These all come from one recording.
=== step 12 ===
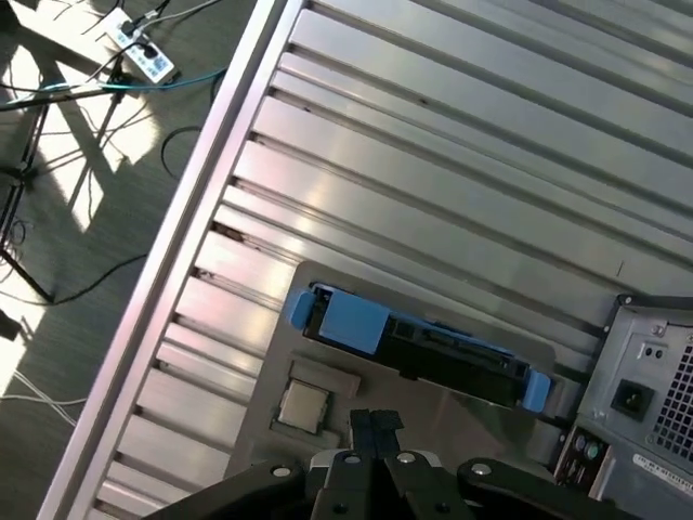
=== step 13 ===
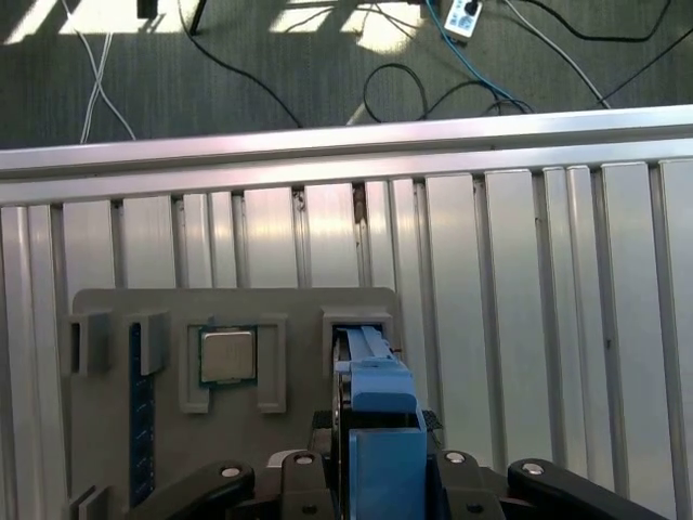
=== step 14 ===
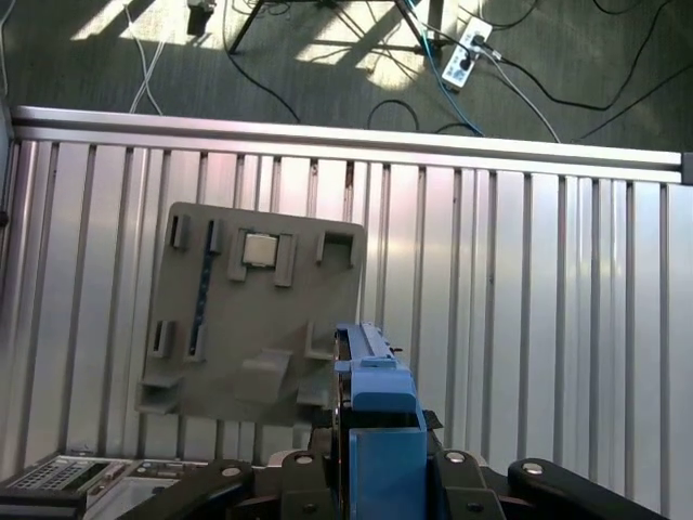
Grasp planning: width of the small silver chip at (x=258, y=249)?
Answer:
33 millimeters.
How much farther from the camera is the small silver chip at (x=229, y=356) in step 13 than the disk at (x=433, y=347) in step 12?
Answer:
72 millimeters.
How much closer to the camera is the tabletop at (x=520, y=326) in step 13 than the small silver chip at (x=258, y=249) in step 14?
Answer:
159 millimeters.
